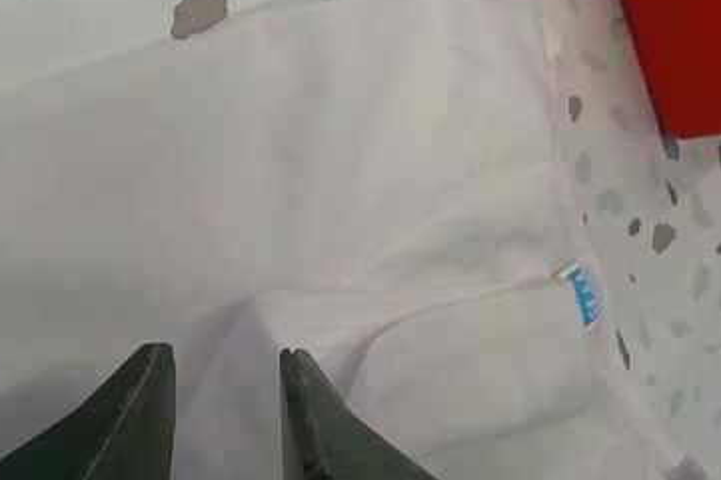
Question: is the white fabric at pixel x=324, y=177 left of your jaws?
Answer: Nope

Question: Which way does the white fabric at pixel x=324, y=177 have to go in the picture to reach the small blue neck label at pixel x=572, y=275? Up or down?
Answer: down

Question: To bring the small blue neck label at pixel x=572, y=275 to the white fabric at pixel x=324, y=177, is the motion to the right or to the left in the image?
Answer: left

